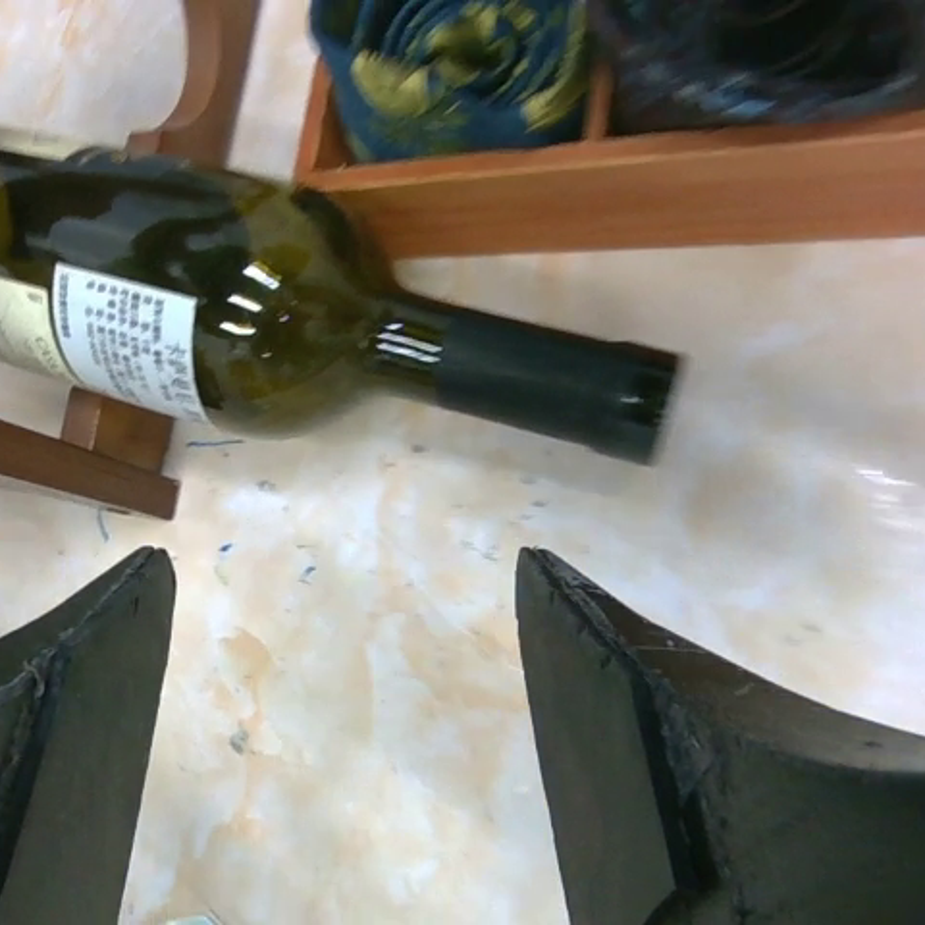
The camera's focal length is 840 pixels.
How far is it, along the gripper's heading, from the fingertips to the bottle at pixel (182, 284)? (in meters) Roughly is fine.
0.09 meters
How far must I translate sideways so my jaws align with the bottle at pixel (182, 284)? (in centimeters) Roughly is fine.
left by 4 centimeters
